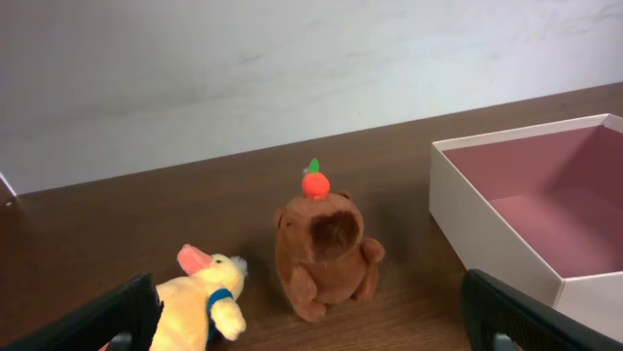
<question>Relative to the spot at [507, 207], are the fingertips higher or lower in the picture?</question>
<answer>Lower</answer>
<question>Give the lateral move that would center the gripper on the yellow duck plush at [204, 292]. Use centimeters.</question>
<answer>9.1 centimeters left</answer>
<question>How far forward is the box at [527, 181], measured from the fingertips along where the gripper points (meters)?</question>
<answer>Around 0.256 meters</answer>
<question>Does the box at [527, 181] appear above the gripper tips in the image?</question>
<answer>Yes</answer>
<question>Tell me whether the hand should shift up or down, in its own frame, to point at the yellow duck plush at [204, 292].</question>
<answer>Down</answer>
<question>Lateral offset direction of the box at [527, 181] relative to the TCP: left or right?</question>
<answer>Right</answer>
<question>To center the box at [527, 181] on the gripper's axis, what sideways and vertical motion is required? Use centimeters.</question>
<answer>25.1 centimeters right, then 9.4 centimeters down</answer>
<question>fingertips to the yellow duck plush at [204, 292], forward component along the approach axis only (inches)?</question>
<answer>Around 5.0 inches</answer>
